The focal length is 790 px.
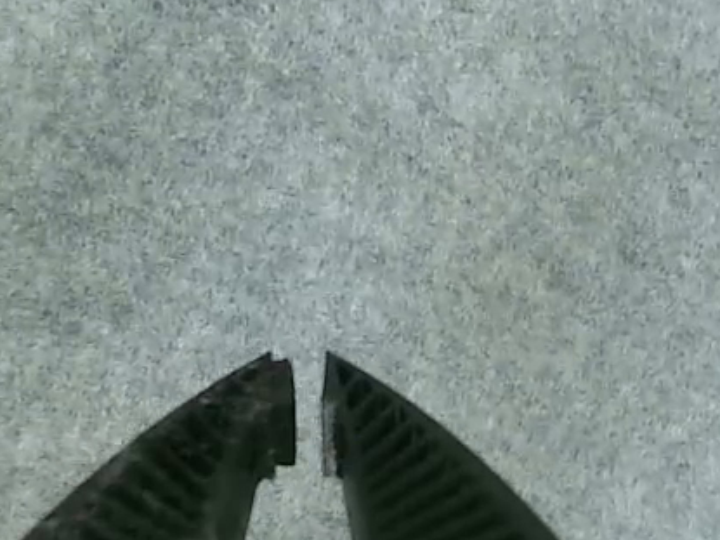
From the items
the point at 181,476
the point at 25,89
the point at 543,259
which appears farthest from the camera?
the point at 543,259

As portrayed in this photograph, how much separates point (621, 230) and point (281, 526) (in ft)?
0.533

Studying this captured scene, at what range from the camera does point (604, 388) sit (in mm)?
299

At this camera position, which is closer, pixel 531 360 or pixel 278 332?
pixel 278 332

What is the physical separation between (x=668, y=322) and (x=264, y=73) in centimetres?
17.8

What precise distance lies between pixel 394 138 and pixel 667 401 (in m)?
0.148

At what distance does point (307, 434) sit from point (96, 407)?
0.223ft

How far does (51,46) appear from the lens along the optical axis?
0.737 ft

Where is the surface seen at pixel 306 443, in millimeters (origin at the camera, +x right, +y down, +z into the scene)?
(-18, 57, 257)

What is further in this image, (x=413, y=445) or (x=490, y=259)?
(x=490, y=259)

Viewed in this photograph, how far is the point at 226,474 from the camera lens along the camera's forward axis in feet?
0.345

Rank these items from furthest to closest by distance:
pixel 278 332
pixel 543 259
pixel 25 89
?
pixel 543 259 → pixel 278 332 → pixel 25 89

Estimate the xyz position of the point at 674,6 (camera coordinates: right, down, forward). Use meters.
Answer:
(0.114, -0.096, 0.300)

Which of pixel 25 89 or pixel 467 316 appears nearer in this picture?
pixel 25 89

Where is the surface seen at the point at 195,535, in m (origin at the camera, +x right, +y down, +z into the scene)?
(-0.020, 0.032, 0.092)

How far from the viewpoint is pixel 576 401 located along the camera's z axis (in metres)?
0.295

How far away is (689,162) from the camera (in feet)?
1.007

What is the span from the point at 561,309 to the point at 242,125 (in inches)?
5.22

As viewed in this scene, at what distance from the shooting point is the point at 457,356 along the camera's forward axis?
276 mm

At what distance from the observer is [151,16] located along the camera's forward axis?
23.4cm

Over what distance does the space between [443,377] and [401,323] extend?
2.5cm

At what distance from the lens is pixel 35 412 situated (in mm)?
227

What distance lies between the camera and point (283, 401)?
4.99 inches
